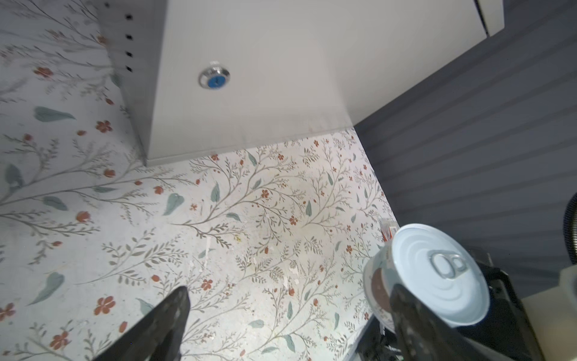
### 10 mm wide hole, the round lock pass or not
no

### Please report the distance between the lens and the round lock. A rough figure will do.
The camera is 169 mm from the round lock.

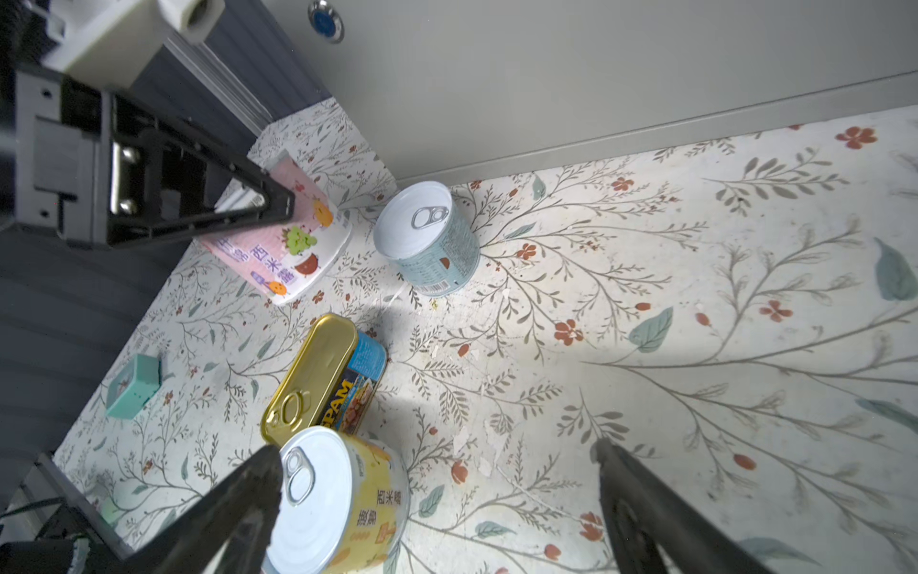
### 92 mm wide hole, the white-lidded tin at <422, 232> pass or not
yes

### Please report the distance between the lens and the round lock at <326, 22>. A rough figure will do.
The camera is 241 mm from the round lock at <326, 22>.

